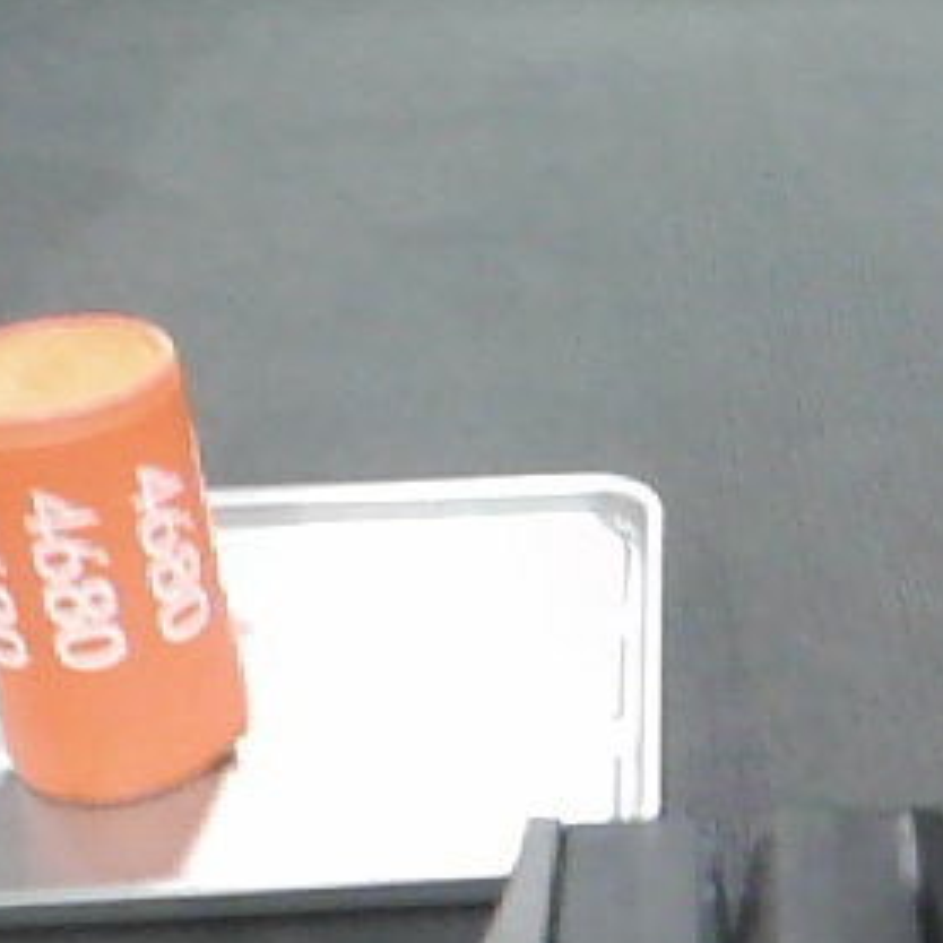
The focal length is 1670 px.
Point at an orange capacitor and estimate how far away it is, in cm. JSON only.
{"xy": [55, 425], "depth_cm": 28.6}
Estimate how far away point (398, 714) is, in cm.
34.3
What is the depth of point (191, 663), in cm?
31.7
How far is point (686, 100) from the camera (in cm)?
72.7
